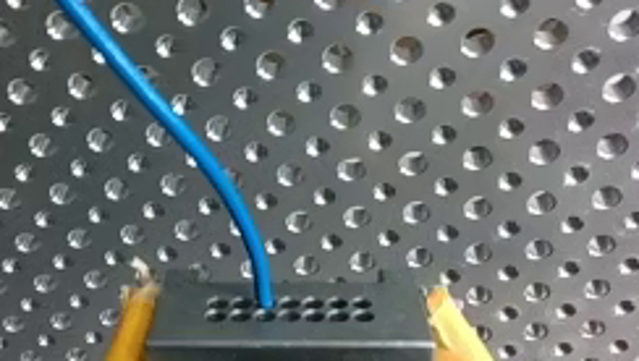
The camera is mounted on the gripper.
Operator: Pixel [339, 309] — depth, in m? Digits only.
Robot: 0.119
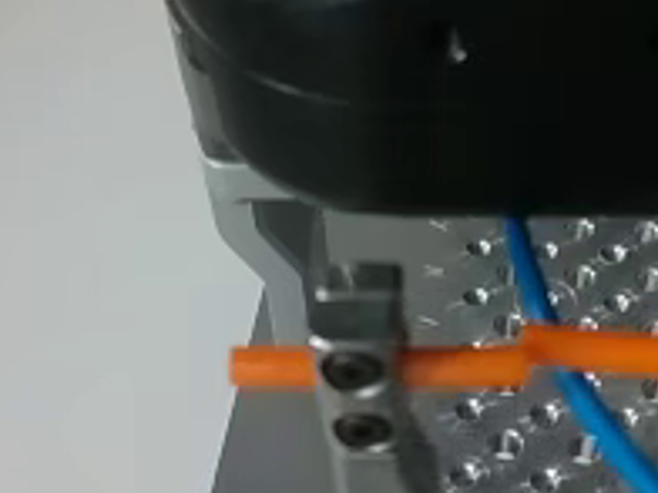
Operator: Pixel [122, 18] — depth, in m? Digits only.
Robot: 0.452
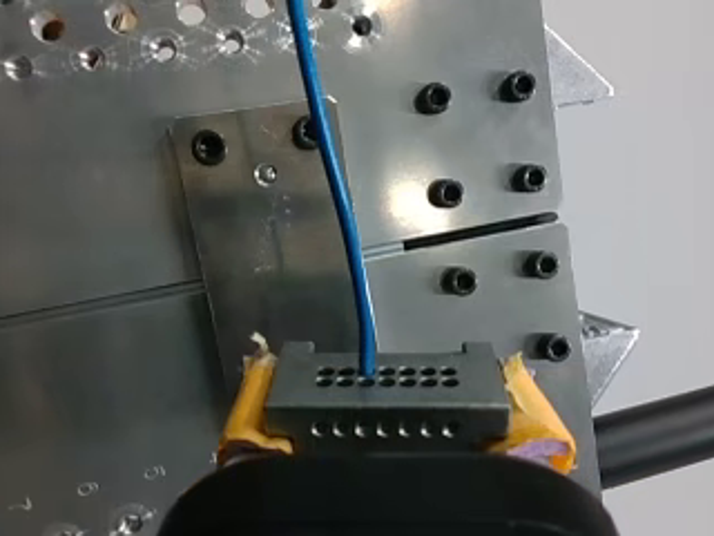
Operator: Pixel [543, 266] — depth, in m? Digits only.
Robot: 0.228
